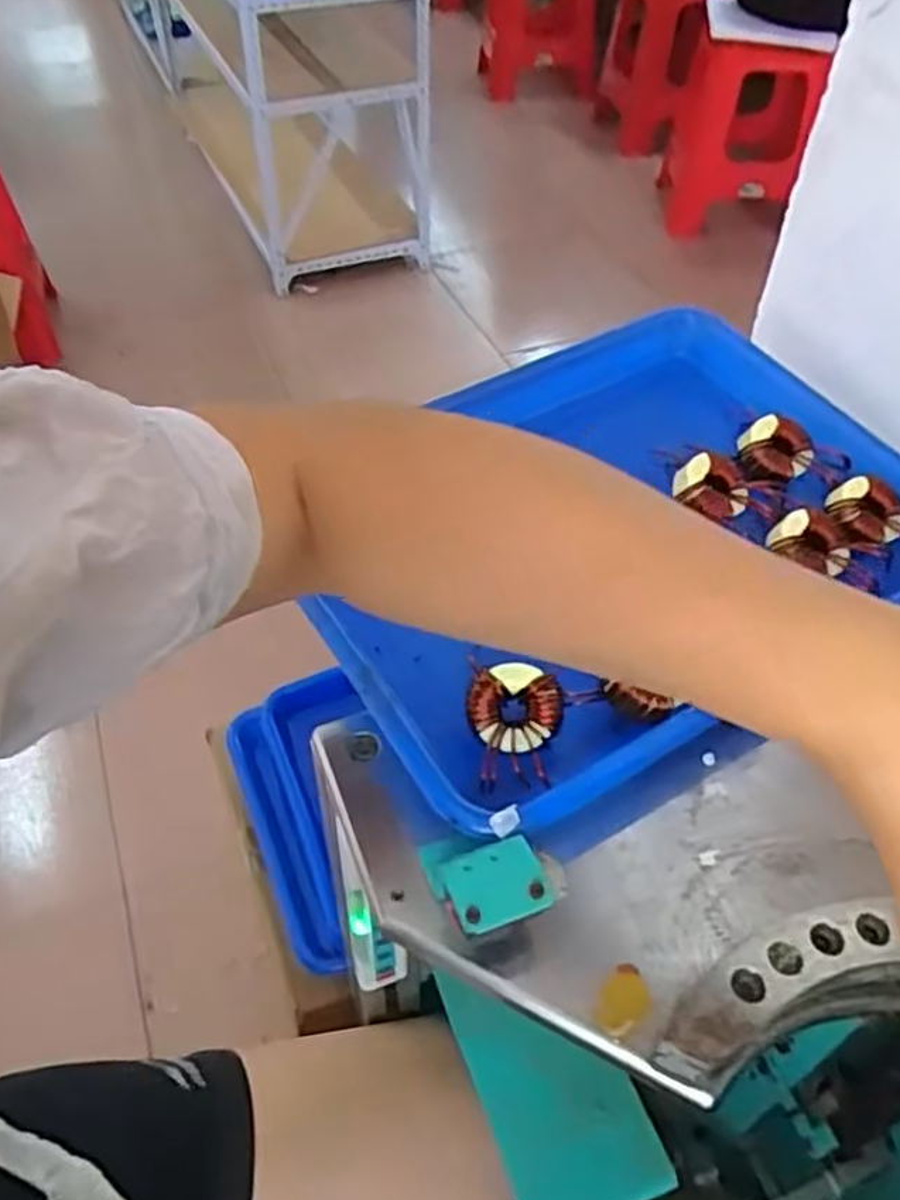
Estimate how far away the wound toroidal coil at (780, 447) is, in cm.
52.3
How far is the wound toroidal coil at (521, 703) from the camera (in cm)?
40.5
